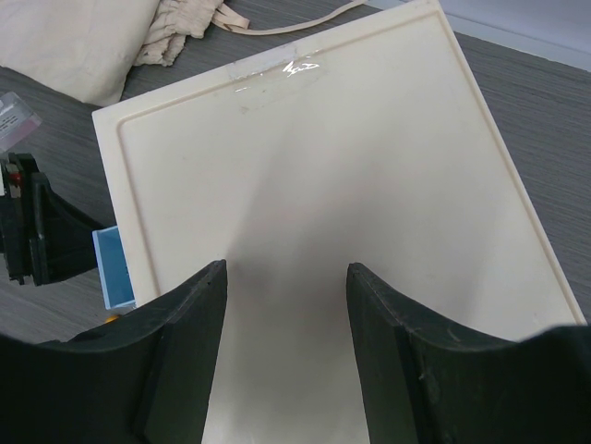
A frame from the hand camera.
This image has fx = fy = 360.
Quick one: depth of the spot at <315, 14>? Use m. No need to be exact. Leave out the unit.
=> 0.44
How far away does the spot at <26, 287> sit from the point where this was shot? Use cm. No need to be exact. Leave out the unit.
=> 41
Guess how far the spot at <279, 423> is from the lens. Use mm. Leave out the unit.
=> 141
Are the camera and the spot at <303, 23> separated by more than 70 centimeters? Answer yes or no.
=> no
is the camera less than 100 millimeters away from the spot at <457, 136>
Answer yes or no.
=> no
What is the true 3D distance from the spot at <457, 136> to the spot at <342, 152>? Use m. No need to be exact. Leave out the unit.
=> 0.05
